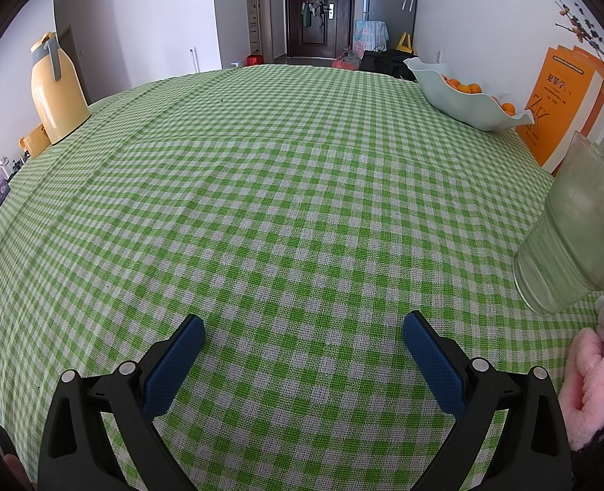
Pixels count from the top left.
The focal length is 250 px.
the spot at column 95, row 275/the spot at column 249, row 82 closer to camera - the spot at column 95, row 275
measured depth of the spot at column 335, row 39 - 277.3 cm
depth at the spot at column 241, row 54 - 210.3 cm
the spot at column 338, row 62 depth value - 183.0 cm
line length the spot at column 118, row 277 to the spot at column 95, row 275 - 2.8 cm
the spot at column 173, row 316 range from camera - 12.0 cm
